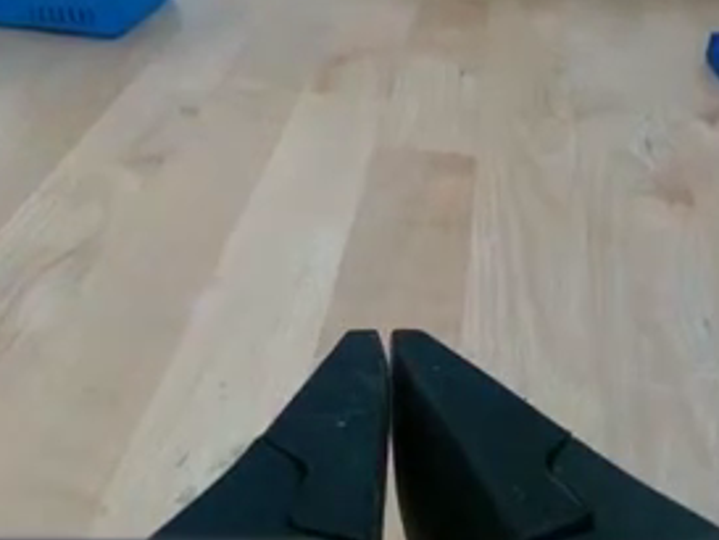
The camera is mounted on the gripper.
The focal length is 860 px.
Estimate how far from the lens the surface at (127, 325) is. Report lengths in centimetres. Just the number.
29.7

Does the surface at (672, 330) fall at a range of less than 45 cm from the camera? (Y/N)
Y.

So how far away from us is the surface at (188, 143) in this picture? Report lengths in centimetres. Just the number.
40.1

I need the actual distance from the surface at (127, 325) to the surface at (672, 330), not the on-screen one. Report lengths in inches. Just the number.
7.5

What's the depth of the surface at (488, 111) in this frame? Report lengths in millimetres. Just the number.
434

